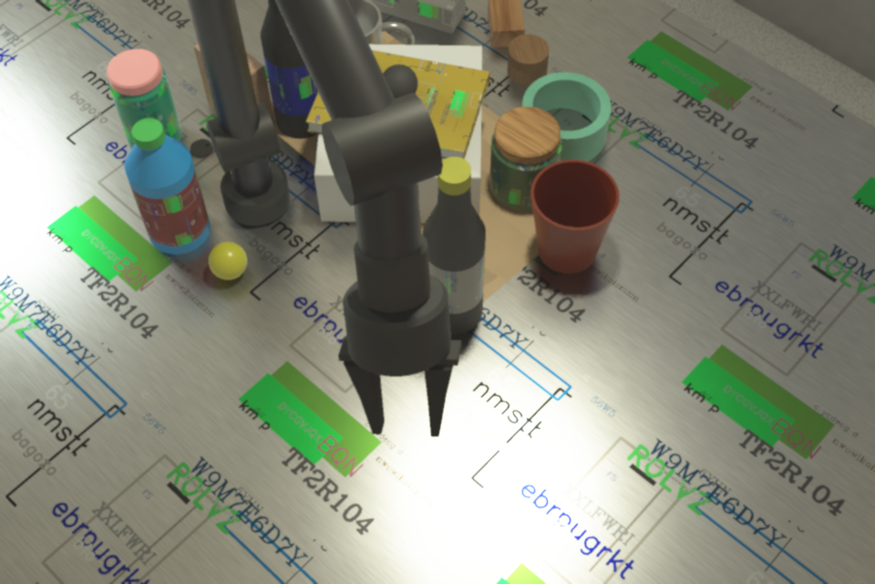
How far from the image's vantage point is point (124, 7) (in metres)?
1.495

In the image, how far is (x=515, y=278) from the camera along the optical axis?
1269 mm

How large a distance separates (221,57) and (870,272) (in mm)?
706

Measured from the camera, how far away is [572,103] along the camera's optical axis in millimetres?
1388

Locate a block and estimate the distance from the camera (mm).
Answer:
[505,21], 1439 mm

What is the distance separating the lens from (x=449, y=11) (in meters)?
1.434

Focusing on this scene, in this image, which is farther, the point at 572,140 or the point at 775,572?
the point at 572,140

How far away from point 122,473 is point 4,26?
64.2 cm

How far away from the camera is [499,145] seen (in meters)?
1.248

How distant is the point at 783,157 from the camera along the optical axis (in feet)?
4.444

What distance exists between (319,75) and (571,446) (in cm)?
54.2

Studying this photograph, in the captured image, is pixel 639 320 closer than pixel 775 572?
No

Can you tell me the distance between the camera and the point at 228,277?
125.3cm

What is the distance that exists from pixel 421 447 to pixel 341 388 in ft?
0.341

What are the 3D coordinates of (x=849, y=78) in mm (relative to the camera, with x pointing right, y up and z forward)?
(885, 458, 2576)

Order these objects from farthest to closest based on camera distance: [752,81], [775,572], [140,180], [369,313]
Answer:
[752,81] → [140,180] → [775,572] → [369,313]

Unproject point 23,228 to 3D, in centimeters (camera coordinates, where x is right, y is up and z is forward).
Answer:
(-45.3, 6.9, 131.1)

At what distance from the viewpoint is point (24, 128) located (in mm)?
1389
